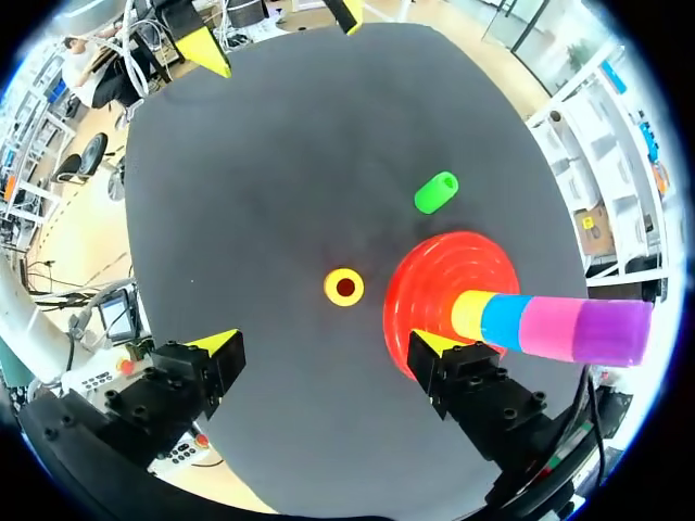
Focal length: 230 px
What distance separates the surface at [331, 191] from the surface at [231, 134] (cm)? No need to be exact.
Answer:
15 cm
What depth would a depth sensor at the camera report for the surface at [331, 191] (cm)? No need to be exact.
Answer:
23 cm
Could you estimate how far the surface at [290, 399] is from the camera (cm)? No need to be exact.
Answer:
20 cm
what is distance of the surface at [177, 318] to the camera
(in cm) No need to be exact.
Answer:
21 cm
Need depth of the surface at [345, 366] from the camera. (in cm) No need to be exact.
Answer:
21 cm
